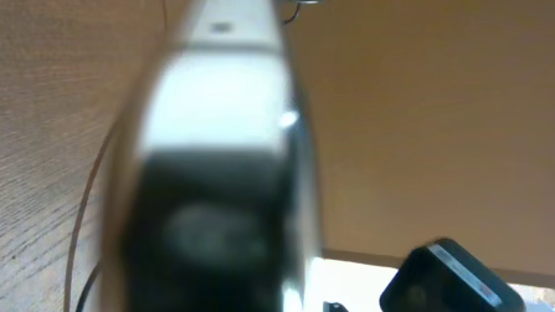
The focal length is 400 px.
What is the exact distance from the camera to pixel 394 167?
3.126 ft

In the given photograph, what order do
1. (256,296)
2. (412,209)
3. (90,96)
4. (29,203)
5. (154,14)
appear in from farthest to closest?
(412,209) → (154,14) → (90,96) → (29,203) → (256,296)

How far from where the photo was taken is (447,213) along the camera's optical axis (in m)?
0.979

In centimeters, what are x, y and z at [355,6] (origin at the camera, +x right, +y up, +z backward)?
(16.2, 31.3, -84.9)

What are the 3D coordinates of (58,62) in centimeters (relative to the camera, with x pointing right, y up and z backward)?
(-12.0, 5.1, -21.0)

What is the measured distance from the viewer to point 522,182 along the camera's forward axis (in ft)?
3.083

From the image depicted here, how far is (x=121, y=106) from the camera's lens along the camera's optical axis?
0.929 feet

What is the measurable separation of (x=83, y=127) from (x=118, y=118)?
43mm

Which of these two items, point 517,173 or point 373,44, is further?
point 517,173

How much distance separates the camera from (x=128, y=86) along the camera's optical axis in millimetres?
294

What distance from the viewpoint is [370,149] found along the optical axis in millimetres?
945

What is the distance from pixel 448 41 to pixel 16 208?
2.830ft

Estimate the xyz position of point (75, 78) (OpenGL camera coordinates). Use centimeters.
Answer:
(-11.9, 4.5, -22.5)

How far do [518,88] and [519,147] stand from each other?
12.9cm

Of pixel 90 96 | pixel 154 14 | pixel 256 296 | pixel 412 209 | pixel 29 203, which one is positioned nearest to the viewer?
pixel 256 296

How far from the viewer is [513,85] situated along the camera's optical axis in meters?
0.871

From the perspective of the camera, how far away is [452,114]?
901 millimetres

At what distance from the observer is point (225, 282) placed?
0.262ft

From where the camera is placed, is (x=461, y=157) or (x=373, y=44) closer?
(x=373, y=44)

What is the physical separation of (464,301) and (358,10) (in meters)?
0.776

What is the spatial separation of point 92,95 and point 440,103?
31.61 inches

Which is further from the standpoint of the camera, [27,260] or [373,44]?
[373,44]

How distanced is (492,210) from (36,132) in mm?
996
